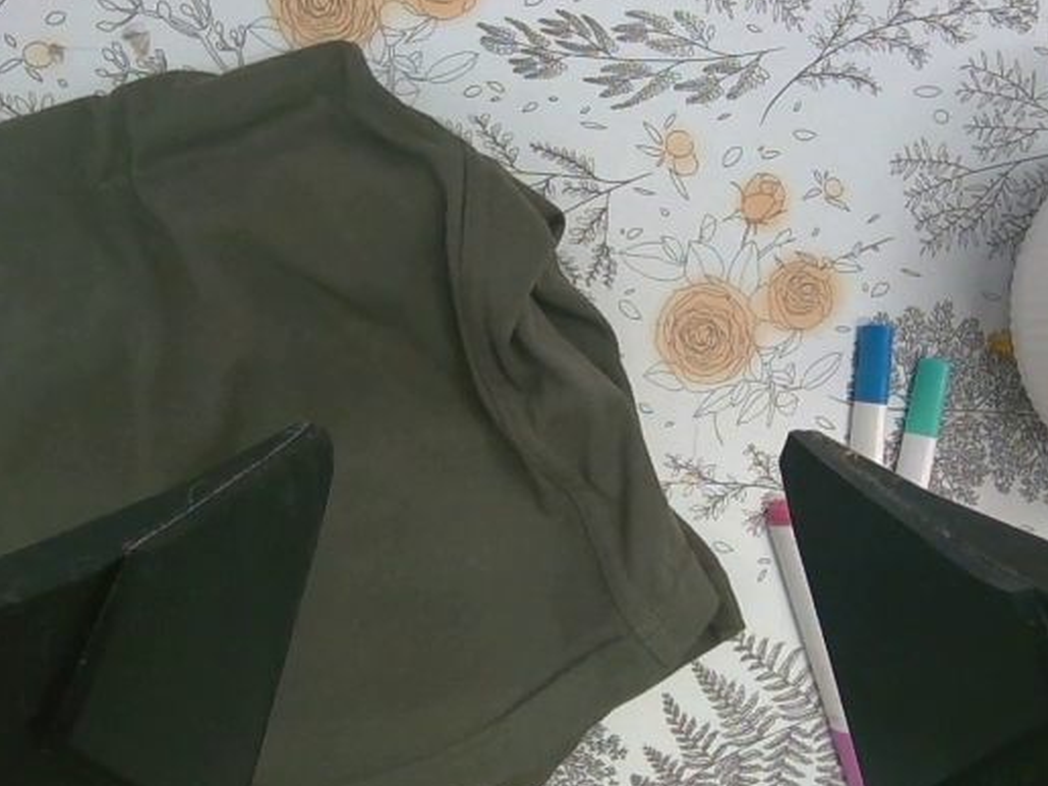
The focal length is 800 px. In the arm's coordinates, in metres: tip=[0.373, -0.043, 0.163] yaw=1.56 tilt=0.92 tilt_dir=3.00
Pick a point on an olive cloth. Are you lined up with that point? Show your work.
Olive cloth: at (182, 265)
Going straight down, the gripper lands at: (498, 416)
Gap right in the picture ≈ -0.099 m
Gap up in the picture ≈ 0.046 m
Picture right, in the arm's axes = (cos(yaw), sin(yaw)) = (cos(1.56), sin(1.56)) = (0.011, 1.000)
Picture up, in the arm's axes = (-sin(yaw), cos(yaw)) = (-1.000, 0.011)
Move = gap right · picture right + gap up · picture up = -0.099 · (0.011, 1.000) + 0.046 · (-1.000, 0.011) = (-0.047, -0.098) m
Target = tip + move = (0.373, -0.043) + (-0.047, -0.098) = (0.326, -0.141) m
Length of the move = √((-0.047)² + (-0.098)²) = 0.109 m
Lined up (within 0.02 m)? 0.109 ≥ 0.02, so no
